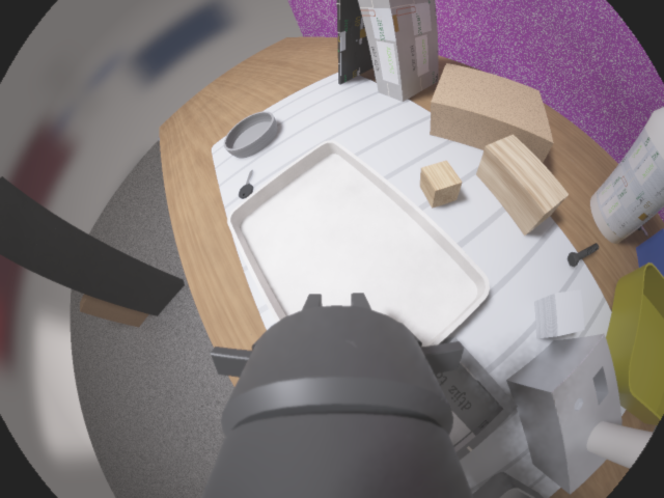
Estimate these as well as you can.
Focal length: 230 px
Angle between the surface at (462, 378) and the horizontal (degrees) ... 0
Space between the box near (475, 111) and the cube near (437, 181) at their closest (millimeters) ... 62
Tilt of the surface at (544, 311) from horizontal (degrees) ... 90
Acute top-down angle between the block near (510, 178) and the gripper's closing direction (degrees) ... 68
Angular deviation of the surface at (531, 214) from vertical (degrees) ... 0
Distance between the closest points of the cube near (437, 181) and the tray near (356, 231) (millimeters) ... 20
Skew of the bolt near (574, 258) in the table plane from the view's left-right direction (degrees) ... 10
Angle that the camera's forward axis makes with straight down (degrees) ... 28
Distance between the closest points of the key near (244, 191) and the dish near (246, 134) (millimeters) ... 33
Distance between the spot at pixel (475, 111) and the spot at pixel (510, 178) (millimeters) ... 81
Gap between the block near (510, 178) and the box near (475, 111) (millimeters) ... 6
